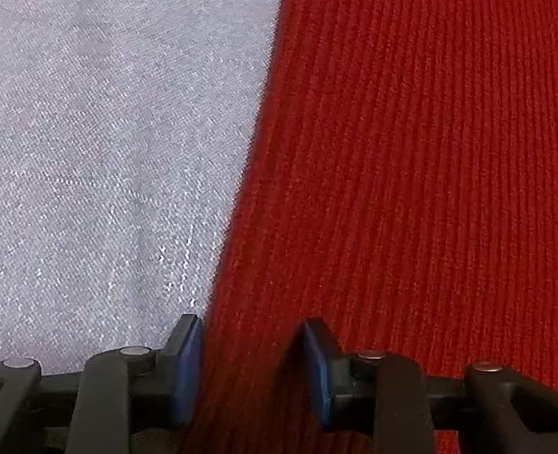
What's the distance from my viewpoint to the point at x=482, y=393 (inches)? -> approximately 3.5 in
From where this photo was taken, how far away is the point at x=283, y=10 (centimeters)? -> approximately 19.2 cm
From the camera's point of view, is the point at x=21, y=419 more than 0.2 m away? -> no
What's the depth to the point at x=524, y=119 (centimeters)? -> approximately 19.7 cm
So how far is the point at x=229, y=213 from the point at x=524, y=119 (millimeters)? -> approximately 124 mm
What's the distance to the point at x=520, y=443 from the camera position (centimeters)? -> approximately 6.9 cm
